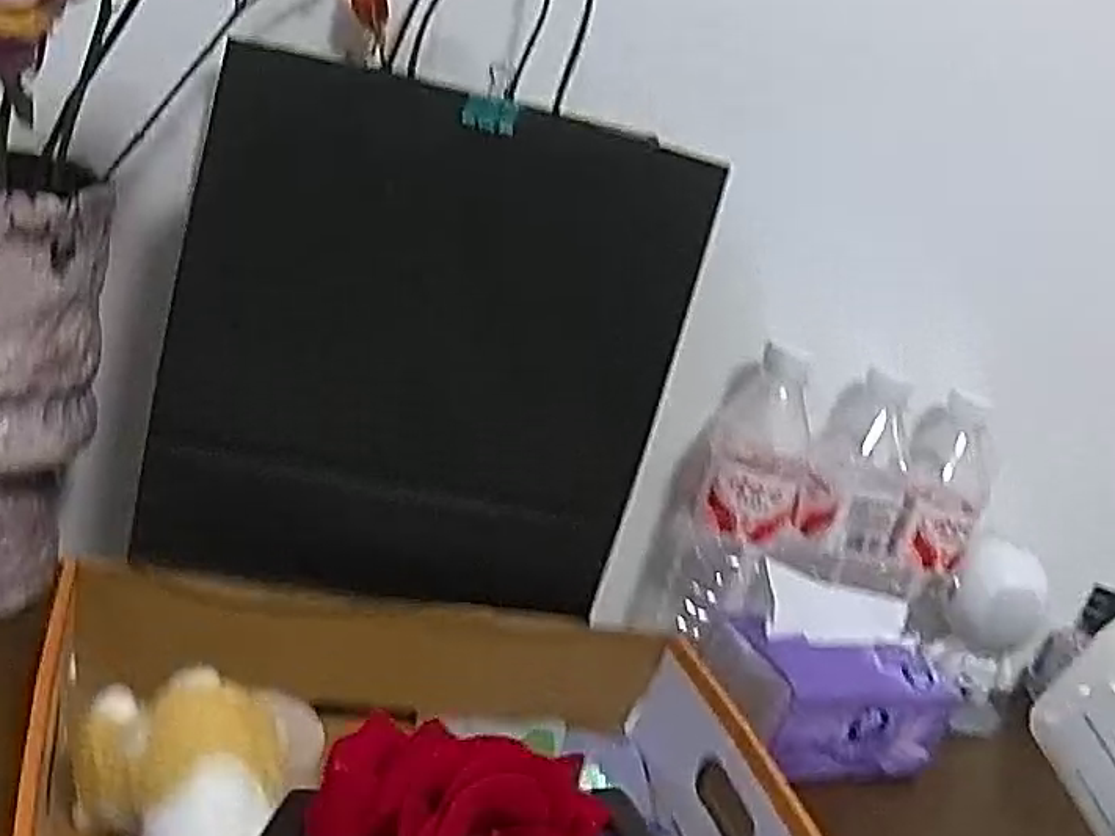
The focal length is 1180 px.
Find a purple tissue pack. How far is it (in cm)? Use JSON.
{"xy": [841, 712], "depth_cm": 65.1}
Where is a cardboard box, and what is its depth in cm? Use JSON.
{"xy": [353, 656], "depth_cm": 60.3}
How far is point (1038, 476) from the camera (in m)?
0.802
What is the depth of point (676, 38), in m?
0.639
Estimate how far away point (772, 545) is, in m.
0.721
